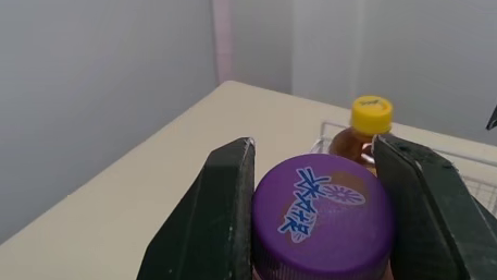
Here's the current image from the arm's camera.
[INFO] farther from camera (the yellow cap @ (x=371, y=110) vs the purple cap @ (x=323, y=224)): yellow cap
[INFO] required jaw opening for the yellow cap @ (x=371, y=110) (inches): 1.1
